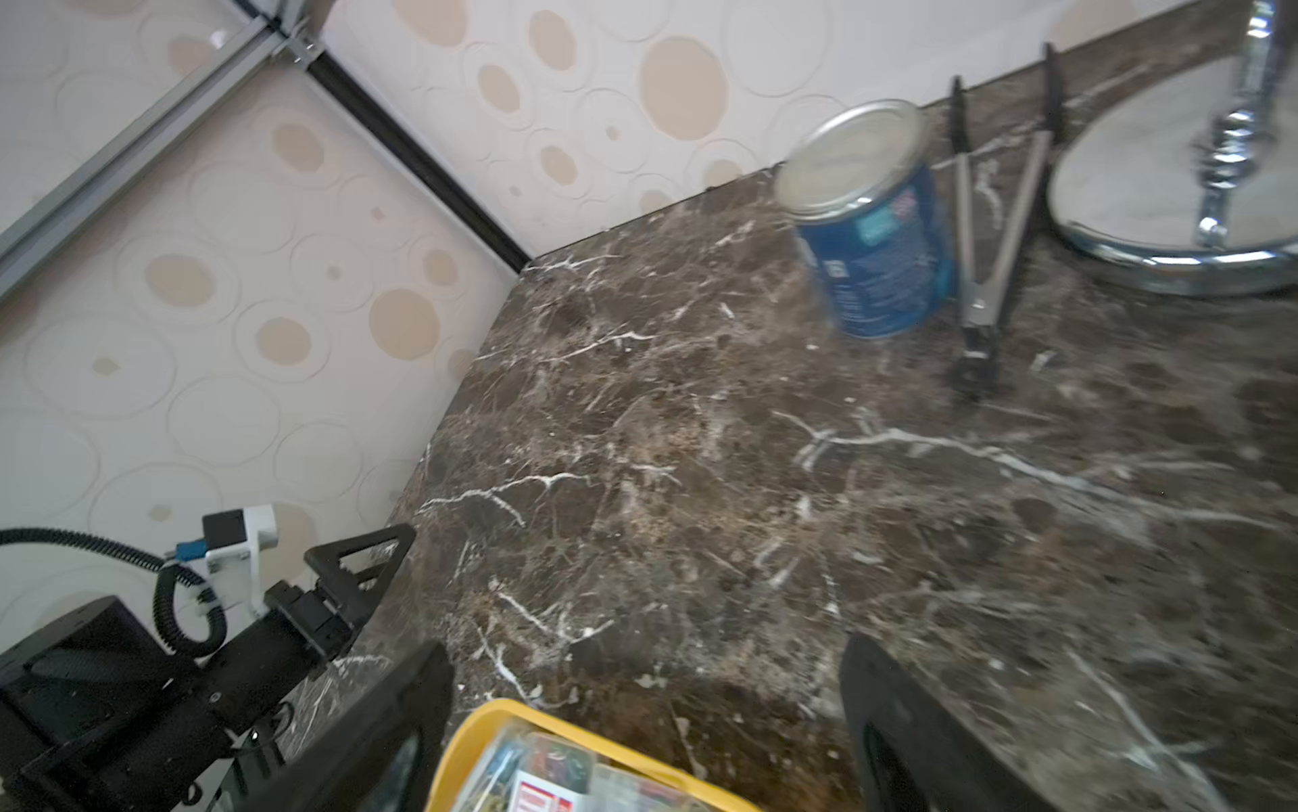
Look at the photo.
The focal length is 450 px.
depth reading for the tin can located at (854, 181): 9.9 inches
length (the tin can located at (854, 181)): 5.2 inches
